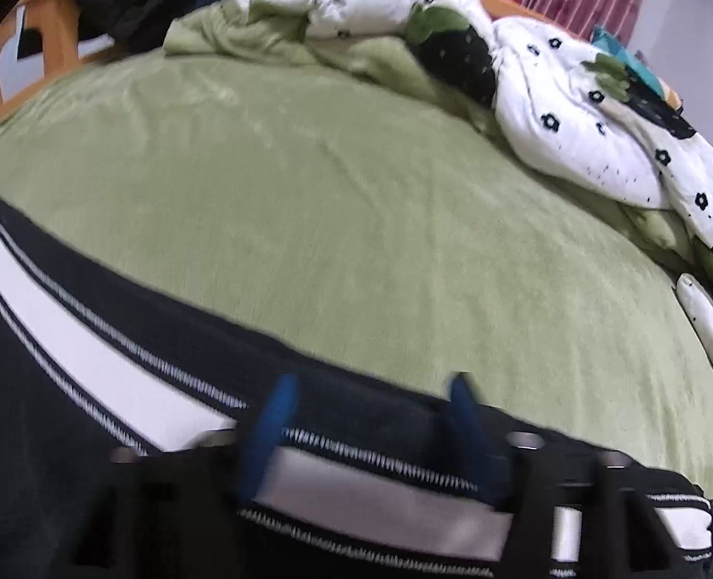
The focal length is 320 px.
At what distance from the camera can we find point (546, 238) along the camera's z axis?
0.896 feet

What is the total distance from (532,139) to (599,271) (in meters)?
0.186

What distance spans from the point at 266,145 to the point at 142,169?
120 millimetres

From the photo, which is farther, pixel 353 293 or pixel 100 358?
pixel 353 293

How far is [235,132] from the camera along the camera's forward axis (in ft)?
0.921

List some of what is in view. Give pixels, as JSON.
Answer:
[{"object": "striped pants", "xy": [81, 348]}]

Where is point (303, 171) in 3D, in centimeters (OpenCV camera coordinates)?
(-4.5, -9.7, 25.1)

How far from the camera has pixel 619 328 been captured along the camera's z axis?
21.9 centimetres

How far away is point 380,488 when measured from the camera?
0.360 ft

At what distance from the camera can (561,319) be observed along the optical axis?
211 millimetres

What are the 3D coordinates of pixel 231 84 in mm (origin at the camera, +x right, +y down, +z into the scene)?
(-187, -300, 373)

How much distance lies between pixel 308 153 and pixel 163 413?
0.238m

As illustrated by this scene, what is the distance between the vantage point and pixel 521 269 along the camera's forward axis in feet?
0.765

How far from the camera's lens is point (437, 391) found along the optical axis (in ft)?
0.528

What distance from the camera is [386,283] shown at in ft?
0.649

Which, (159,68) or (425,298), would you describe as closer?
(425,298)

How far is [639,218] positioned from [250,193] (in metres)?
0.493

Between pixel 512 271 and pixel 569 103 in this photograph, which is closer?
pixel 512 271
